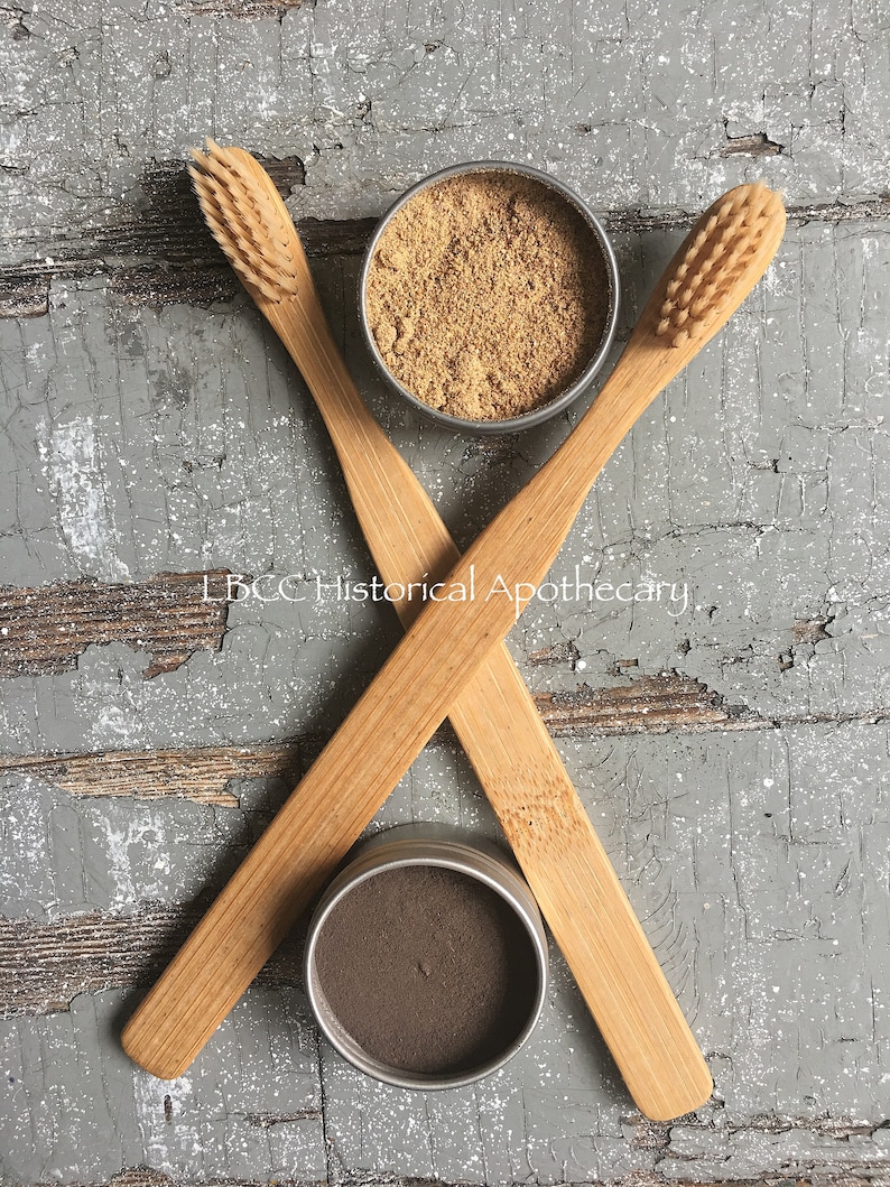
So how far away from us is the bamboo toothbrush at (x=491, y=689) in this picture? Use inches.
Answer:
6.7 inches
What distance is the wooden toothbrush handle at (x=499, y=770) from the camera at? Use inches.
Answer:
6.7 inches
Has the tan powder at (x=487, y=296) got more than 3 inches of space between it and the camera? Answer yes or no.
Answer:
Yes
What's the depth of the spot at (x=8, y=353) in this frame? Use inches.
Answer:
7.0 inches
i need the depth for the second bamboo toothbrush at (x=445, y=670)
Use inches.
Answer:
6.6 inches
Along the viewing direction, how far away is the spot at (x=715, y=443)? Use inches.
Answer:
6.8 inches
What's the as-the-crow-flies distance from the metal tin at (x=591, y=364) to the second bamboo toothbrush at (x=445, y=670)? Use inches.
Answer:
2.2 inches
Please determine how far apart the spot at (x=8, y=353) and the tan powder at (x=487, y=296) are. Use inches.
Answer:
3.5 inches
